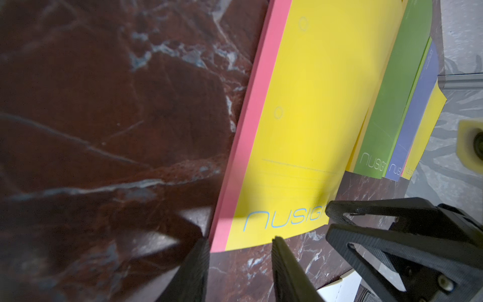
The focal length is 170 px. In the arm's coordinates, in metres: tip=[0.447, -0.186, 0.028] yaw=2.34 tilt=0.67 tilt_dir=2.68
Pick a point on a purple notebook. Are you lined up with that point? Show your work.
Purple notebook: at (428, 77)
Going straight down, the gripper lands at: (230, 235)
Error right in the image: about 0.410 m
Error up in the image: about 0.112 m
Image right, in the arm's axes = (cos(yaw), sin(yaw)) = (cos(2.34), sin(2.34)) = (-0.696, 0.718)
Image up, in the arm's axes = (-sin(yaw), cos(yaw)) = (-0.718, -0.696)
Move = error right * image right + error up * image up = 0.410 * (-0.696, 0.718) + 0.112 * (-0.718, -0.696) = (-0.366, 0.216) m
New position = tip + move = (0.447, -0.186) + (-0.366, 0.216) = (0.081, 0.030) m
Distance to move = sqrt((-0.366)^2 + 0.216^2) = 0.425 m
Lined up (within 0.02 m)? 0.425 >= 0.02, so no
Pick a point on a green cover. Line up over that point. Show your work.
Green cover: at (383, 130)
Going straight down, the gripper lands at: (230, 235)
Error right in the image: about 0.230 m
Error up in the image: about 0.039 m
Image right, in the arm's axes = (cos(yaw), sin(yaw)) = (cos(2.34), sin(2.34)) = (-0.696, 0.718)
Image up, in the arm's axes = (-sin(yaw), cos(yaw)) = (-0.718, -0.696)
Move = error right * image right + error up * image up = 0.230 * (-0.696, 0.718) + 0.039 * (-0.718, -0.696) = (-0.188, 0.138) m
New position = tip + move = (0.447, -0.186) + (-0.188, 0.138) = (0.259, -0.048) m
Distance to move = sqrt((-0.188)^2 + 0.138^2) = 0.233 m
Lined up before the move (within 0.02 m)? 0.233 >= 0.02, so no
